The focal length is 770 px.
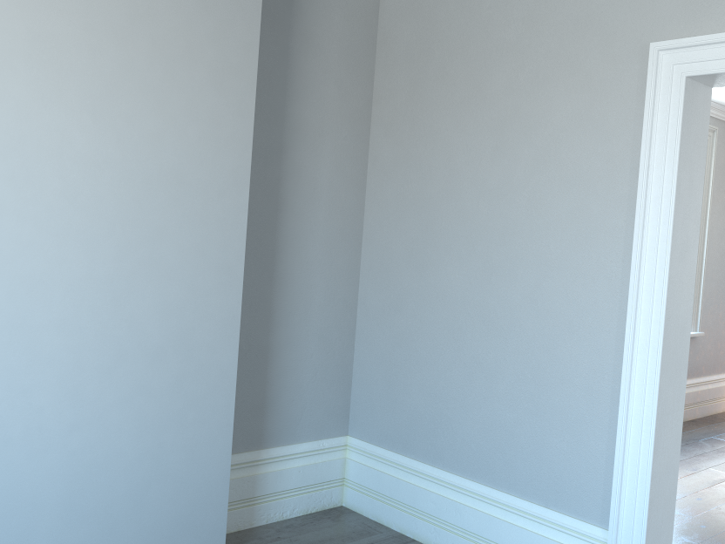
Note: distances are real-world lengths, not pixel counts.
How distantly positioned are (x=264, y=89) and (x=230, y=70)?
460 millimetres

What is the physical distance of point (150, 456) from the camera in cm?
300

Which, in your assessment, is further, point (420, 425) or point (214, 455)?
point (420, 425)

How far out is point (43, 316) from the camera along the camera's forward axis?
2.67 metres

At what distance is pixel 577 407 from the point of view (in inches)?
122

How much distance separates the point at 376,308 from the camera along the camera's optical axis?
13.0 feet

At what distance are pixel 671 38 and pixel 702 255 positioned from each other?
14.4 ft

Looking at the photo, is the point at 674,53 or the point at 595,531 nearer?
the point at 674,53

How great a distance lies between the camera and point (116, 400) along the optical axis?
2.88m

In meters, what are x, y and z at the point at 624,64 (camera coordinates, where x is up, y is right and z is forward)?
(0.80, 1.01, 2.97)

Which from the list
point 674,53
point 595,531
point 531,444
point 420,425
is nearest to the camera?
point 674,53

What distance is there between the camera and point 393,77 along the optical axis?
12.8ft

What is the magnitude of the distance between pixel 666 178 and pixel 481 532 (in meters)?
1.68

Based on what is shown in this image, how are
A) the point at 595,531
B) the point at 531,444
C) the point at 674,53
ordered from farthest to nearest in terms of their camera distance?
1. the point at 531,444
2. the point at 595,531
3. the point at 674,53

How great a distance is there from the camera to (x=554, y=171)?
3.19 meters

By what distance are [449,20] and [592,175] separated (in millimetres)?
1104

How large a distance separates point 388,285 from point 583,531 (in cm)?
147

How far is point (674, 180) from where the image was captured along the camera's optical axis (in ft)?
9.20

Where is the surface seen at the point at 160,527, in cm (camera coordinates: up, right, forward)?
(-101, -80, 306)

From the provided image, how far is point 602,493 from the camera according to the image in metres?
3.01

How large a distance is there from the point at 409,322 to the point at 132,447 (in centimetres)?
145

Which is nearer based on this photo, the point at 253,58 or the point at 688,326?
the point at 688,326

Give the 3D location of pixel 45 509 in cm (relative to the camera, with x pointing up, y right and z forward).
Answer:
(-84, -112, 274)
